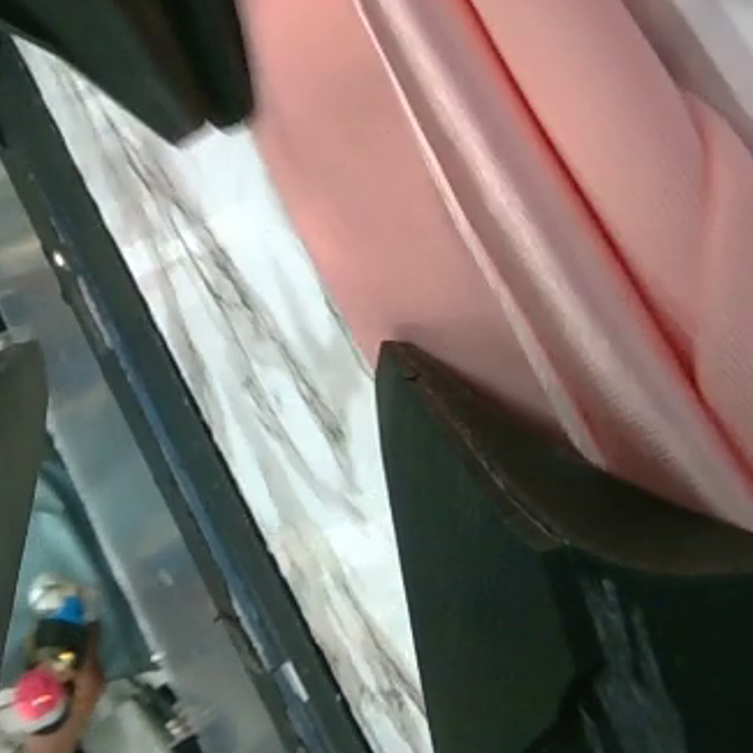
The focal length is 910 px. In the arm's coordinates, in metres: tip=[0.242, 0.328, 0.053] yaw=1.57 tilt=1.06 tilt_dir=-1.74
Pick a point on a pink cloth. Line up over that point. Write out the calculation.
Pink cloth: pixel (501, 179)
Where the gripper would land: (339, 306)
Offset right in the image ≈ 0.033 m
Offset up in the image ≈ 0.051 m
Image right, in the arm's axes = (cos(yaw), sin(yaw)) = (cos(1.57), sin(1.57)) = (0.001, 1.000)
Image up, in the arm's axes = (-sin(yaw), cos(yaw)) = (-1.000, 0.001)
Move = offset right × image right + offset up × image up = 0.033 × (0.001, 1.000) + 0.051 × (-1.000, 0.001) = (-0.051, 0.033) m
Target = tip + move = (0.242, 0.328) + (-0.051, 0.033) = (0.191, 0.361) m
Length of the move = √((-0.051)² + 0.033²) = 0.061 m
Lined up already (within 0.02 m)? 0.061 ≥ 0.02, so no
